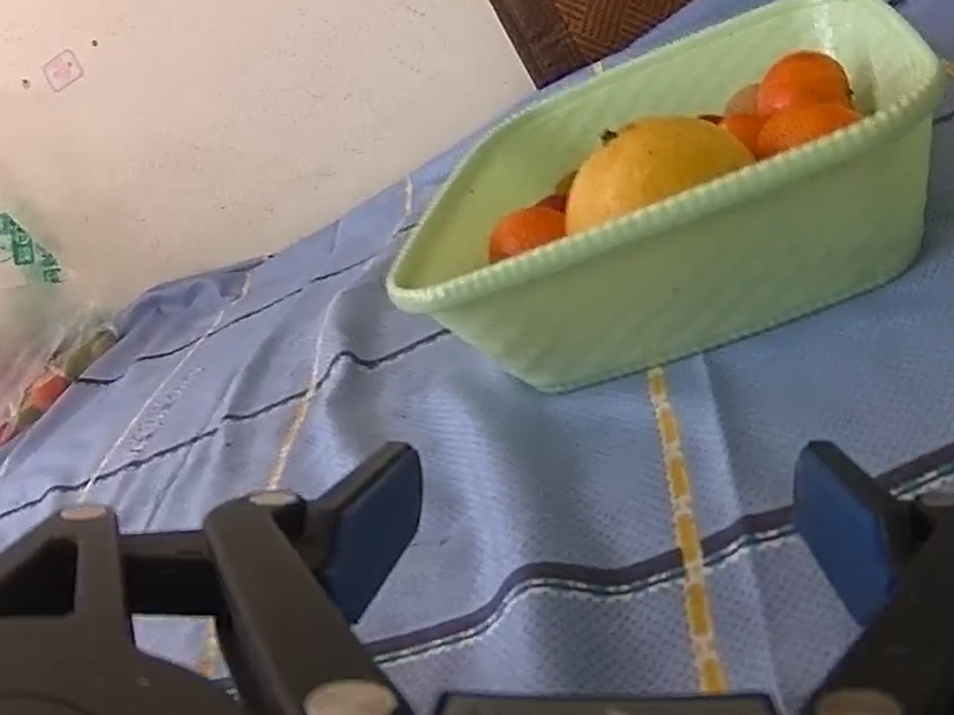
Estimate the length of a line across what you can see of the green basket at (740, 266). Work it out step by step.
Actual size ≈ 15.5 cm
Edge pixels: (400, 309), (942, 98)
Apparent size = sqrt((942 - 400)^2 + (309 - 98)^2) = 582 px
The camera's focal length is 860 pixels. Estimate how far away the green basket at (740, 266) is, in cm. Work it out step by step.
Depth = focal length * actual size / apparent size = 860 * 15.5 / 582 = 22.9 cm
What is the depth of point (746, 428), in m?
0.210
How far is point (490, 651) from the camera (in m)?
0.181
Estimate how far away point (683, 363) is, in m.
0.247
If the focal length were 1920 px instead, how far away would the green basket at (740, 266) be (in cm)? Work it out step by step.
Depth = focal length * actual size / apparent size = 1920 * 15.5 / 582 = 51.1 cm
